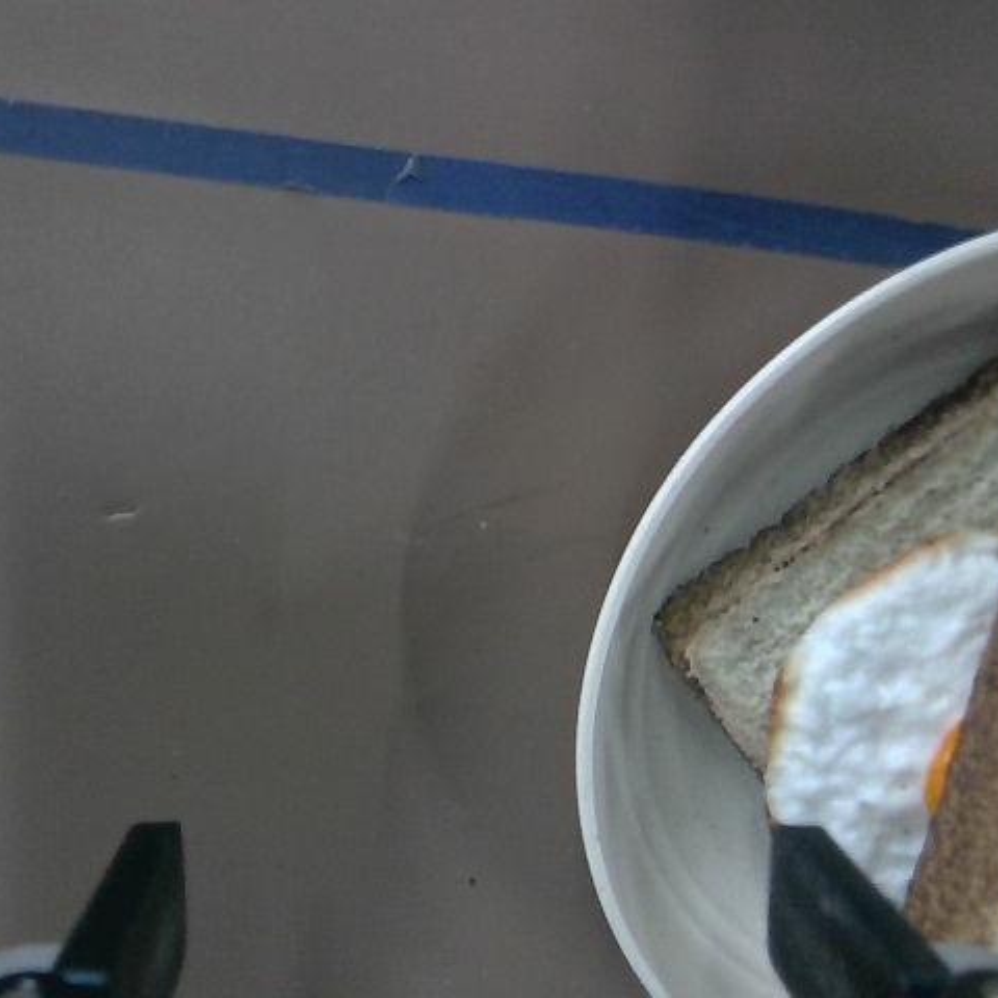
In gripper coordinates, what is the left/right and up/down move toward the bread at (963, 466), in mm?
96 mm right, 62 mm up
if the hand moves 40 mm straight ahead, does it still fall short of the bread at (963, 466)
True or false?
false
